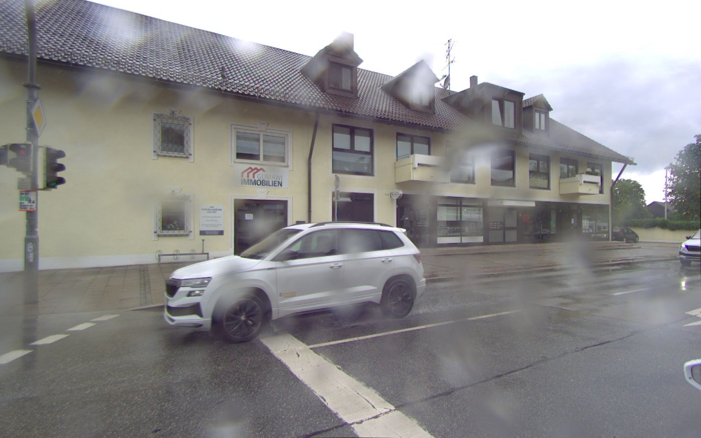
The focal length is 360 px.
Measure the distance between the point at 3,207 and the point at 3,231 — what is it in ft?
2.25

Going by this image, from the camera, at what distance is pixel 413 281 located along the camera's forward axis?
630 cm

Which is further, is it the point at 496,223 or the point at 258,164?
the point at 496,223

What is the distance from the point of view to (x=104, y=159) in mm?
11854

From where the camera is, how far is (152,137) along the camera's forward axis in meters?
12.5

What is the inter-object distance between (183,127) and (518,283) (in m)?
12.2

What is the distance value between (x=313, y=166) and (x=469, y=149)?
9.80m

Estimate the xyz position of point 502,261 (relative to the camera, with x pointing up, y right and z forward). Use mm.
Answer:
(-1532, 5975, 14388)

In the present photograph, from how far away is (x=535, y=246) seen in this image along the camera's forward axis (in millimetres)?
20604

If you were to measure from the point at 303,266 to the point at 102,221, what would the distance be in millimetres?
10003

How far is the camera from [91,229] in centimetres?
1169

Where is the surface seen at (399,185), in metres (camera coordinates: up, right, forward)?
(1.73, 2.29, 17.78)

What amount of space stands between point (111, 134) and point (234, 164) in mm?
4004

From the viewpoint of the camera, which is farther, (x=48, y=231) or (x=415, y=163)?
(x=415, y=163)

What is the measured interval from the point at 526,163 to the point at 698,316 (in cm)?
1831

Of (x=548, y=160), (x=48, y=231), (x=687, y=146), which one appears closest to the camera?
(x=48, y=231)

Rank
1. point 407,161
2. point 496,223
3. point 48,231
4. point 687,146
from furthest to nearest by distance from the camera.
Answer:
point 687,146 > point 496,223 > point 407,161 > point 48,231

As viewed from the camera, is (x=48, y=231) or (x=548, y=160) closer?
(x=48, y=231)

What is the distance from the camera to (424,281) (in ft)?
20.8

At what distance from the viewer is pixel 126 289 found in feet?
39.8

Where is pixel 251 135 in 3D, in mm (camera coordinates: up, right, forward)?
(3399, -4188, 14829)

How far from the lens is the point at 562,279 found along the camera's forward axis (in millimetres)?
10218

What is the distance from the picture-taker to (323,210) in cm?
1574
